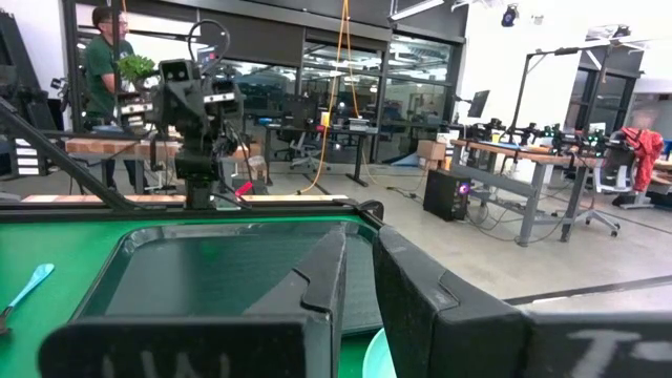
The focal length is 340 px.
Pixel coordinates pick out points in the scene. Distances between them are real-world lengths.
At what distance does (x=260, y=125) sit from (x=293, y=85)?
0.734m

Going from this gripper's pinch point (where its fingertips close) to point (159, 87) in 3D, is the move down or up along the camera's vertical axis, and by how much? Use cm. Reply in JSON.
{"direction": "up", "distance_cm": 16.8}

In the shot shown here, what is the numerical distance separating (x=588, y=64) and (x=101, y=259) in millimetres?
5945

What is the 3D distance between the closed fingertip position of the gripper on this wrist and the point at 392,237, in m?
0.017

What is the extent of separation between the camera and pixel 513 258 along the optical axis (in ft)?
8.541

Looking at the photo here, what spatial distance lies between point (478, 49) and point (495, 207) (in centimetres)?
269.2

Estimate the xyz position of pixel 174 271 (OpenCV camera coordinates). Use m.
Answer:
(-0.232, 0.121, 0.493)

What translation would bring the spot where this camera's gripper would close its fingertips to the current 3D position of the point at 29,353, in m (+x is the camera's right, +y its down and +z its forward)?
(-0.309, 0.144, 0.222)

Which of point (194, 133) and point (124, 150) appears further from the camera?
point (124, 150)

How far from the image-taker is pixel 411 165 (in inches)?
208.48

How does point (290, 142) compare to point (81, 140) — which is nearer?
point (81, 140)

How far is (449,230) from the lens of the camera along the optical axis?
119.53 inches

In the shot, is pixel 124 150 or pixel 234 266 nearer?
pixel 234 266

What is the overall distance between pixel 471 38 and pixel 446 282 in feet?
19.739

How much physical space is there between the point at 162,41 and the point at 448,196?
3659 mm

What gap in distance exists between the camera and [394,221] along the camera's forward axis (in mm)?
3100

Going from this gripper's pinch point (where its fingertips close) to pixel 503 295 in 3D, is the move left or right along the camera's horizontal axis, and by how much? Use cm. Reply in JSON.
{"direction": "right", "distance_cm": 103.4}

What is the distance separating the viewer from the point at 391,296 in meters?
0.083

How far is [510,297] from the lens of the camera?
6.794 ft

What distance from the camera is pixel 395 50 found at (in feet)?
16.058

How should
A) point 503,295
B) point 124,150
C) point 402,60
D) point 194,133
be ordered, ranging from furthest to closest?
point 402,60 > point 503,295 > point 124,150 > point 194,133

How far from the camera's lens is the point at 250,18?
4.117 metres

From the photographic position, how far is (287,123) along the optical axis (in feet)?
12.853

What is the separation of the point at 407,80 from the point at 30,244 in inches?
199.78

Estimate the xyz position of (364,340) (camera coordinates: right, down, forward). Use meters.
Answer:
(0.035, 0.174, 0.387)

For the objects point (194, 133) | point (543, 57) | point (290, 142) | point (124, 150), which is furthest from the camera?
point (290, 142)

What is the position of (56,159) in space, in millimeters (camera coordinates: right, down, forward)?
(-504, -53, 611)
